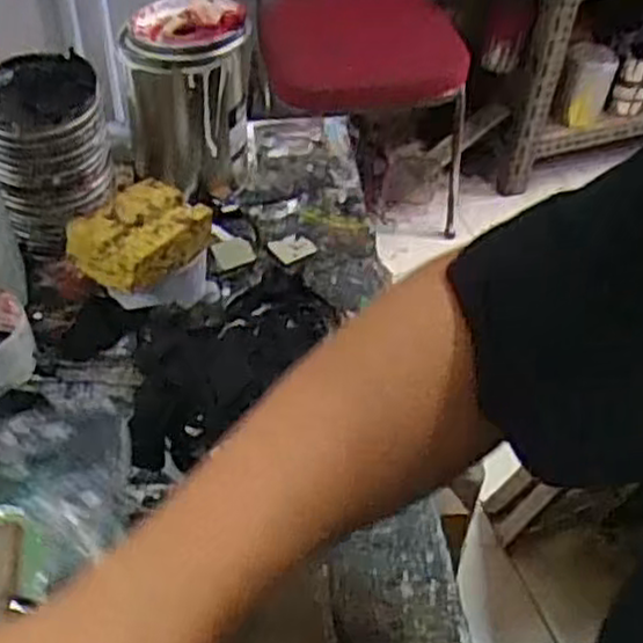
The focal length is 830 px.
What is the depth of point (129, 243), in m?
0.613
